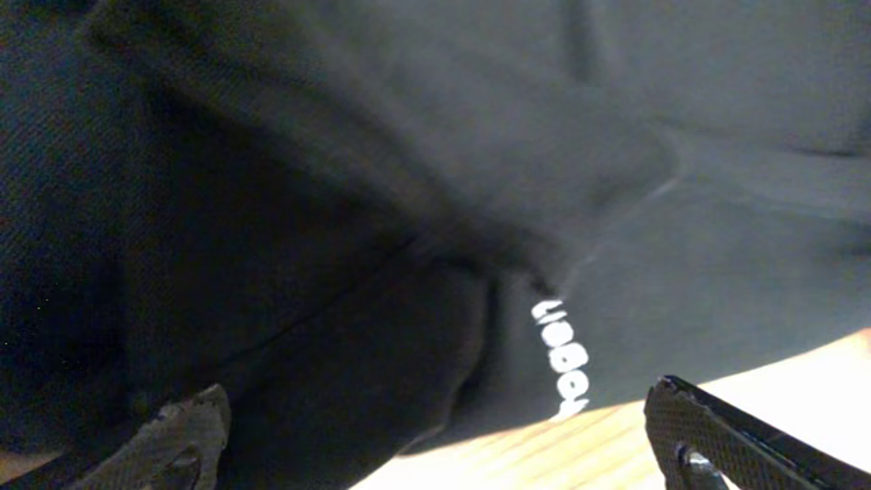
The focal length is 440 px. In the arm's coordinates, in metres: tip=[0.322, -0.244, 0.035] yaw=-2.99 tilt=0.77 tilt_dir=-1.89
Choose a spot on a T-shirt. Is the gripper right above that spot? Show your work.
T-shirt: at (418, 217)
Going straight down, the gripper lands at: (386, 387)
Gap right in the picture ~ 0.009 m
Gap up in the picture ~ 0.052 m
Picture right, in the arm's axes = (cos(yaw), sin(yaw)) = (cos(-2.99), sin(-2.99)) = (-0.989, -0.151)
Picture up, in the arm's axes = (-sin(yaw), cos(yaw)) = (0.151, -0.989)
Move = gap right * picture right + gap up * picture up = 0.009 * (-0.989, -0.151) + 0.052 * (0.151, -0.989) = (-0.001, -0.053) m
New position = tip + move = (0.322, -0.244) + (-0.001, -0.053) = (0.321, -0.297) m
Distance to move = sqrt((-0.001)**2 + (-0.053)**2) = 0.053 m
Lined up (within 0.02 m)? 0.053 >= 0.02, so no
